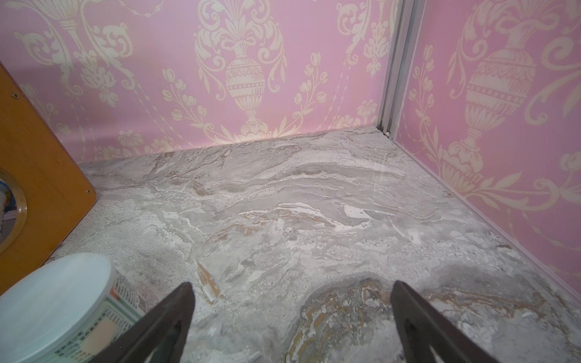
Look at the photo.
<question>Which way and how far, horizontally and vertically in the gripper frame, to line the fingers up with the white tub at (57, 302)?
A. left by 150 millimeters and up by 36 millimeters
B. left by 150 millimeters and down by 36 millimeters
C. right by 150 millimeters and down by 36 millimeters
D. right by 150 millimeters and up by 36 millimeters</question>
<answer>B</answer>
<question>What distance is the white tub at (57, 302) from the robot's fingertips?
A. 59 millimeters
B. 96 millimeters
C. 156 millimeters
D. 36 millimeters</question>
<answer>C</answer>
